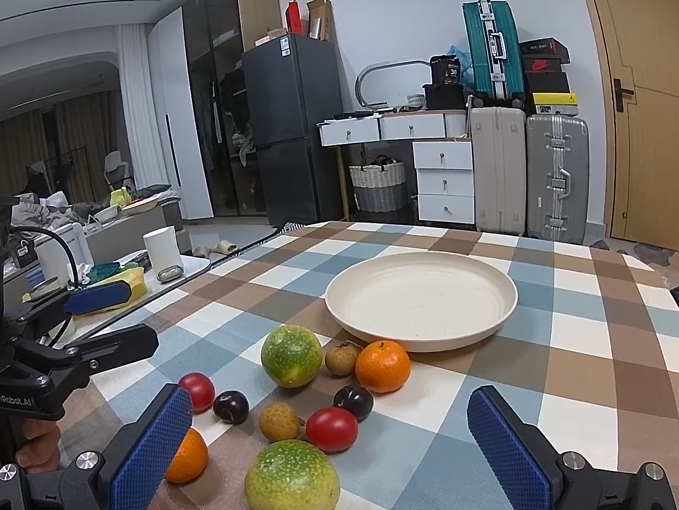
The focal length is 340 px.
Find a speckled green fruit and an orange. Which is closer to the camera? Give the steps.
Speckled green fruit: pixel (291, 481), depth ≈ 13.5 cm
Orange: pixel (382, 368), depth ≈ 23.0 cm
Compare the depths: 13.5 < 23.0
Closer: speckled green fruit
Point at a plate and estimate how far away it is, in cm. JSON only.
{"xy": [430, 301], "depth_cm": 34.7}
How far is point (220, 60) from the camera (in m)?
2.21
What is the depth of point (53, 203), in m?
1.88
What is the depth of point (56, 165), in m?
3.37
